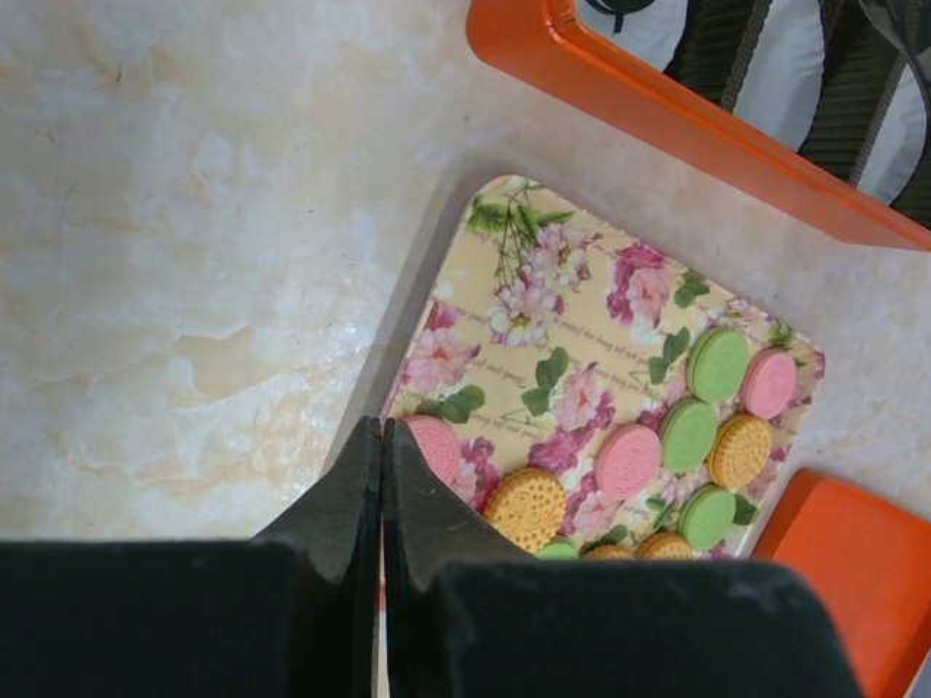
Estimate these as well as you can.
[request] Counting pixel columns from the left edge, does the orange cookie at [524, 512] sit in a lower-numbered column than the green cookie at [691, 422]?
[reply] yes
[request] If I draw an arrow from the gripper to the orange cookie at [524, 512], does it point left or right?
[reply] right
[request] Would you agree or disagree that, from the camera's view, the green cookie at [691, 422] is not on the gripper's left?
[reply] agree
